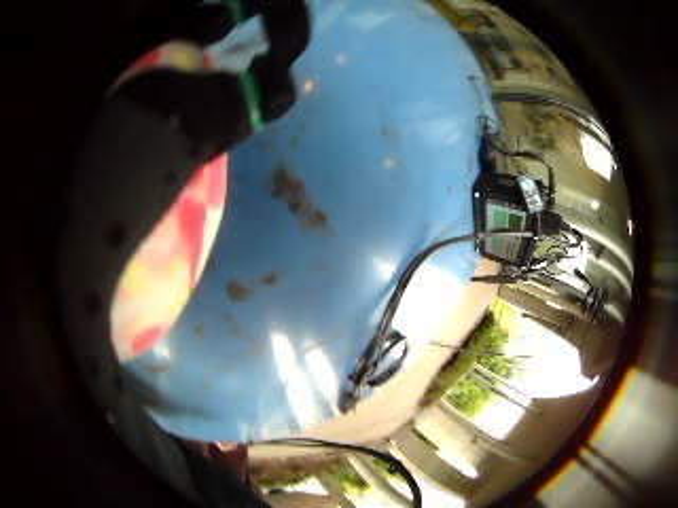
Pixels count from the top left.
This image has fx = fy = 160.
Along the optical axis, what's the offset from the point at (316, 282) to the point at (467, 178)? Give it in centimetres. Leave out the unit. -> 7
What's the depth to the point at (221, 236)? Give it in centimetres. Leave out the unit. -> 6
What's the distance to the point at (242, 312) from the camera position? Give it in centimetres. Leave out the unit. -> 8
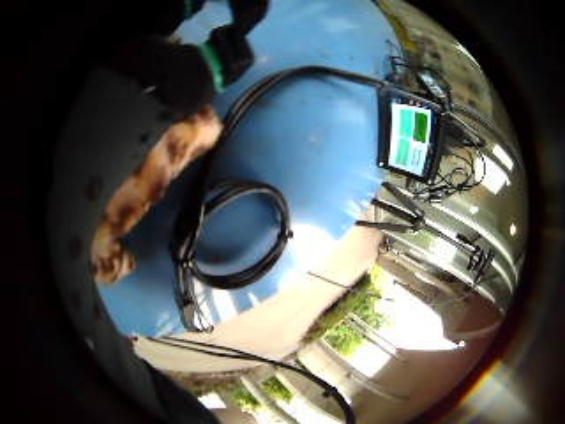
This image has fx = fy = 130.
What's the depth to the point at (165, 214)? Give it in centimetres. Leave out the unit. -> 6
